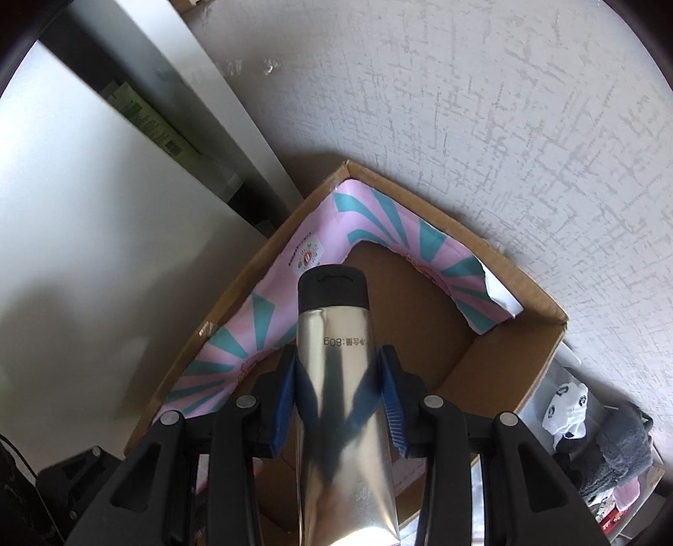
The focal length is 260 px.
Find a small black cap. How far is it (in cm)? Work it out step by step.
Position in the image: (323, 285)
Opposite edges: (298, 290), (366, 285)
Size in the image = √((366 − 298)² + (290 − 285)²) = 68 px
Physical size ≈ 3.2 cm
Depth = focal length × physical size / size in the image = 260 × 3.2 / 68 = 12.2 cm
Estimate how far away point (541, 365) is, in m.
0.093
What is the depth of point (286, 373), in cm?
9.3
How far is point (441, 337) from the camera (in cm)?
18.7
